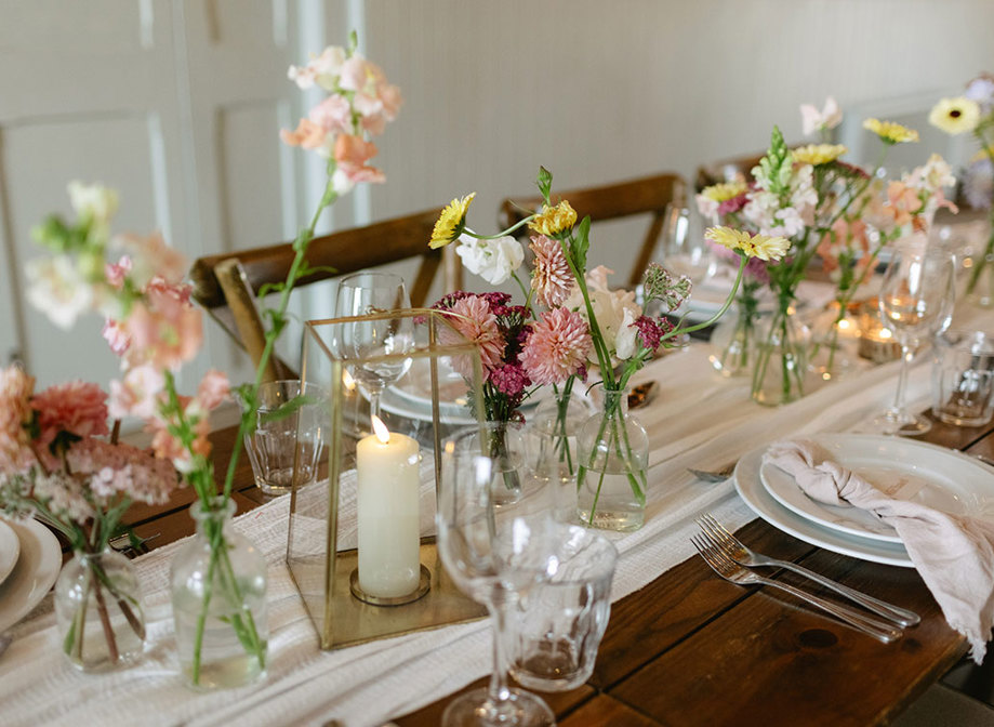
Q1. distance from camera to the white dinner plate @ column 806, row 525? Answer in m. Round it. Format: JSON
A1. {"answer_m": 1.3}

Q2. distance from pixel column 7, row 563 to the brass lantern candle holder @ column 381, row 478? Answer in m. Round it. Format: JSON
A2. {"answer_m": 0.3}

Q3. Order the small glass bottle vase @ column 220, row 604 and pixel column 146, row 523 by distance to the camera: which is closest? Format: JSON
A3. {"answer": "small glass bottle vase @ column 220, row 604"}

